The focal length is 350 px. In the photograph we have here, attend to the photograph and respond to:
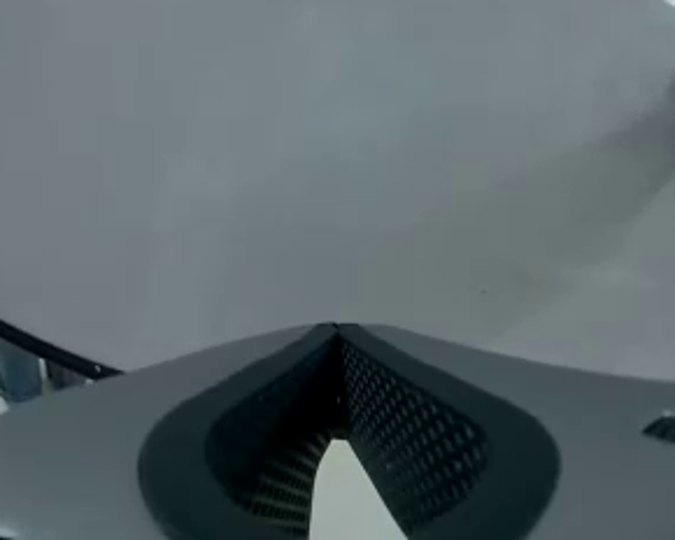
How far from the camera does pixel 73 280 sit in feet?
0.821

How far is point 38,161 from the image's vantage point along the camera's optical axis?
0.216m

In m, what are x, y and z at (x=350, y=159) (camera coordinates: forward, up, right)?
(0.240, 0.077, 0.009)

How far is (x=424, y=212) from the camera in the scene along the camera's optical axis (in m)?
0.260

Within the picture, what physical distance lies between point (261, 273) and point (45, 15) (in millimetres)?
269

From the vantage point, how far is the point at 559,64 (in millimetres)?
232

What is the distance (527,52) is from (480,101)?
0.210ft

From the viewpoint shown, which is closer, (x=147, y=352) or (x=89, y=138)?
(x=89, y=138)

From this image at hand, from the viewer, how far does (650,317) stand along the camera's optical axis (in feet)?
1.108

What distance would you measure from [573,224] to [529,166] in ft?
0.244

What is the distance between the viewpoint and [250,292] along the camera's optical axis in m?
0.266

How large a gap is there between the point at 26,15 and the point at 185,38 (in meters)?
0.148

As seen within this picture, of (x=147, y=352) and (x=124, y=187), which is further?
(x=147, y=352)

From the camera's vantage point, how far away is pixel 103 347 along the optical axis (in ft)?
0.892

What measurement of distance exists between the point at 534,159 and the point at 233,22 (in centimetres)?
26.1

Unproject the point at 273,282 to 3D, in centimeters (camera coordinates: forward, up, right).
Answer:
(26.5, -1.0, -4.7)

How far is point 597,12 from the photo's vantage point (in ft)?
0.717

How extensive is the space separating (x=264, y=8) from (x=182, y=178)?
13.7 centimetres

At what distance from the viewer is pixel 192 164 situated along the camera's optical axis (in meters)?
0.229

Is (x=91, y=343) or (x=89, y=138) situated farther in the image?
(x=91, y=343)

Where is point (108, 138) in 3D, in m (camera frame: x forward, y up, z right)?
(0.216, 0.086, -0.169)
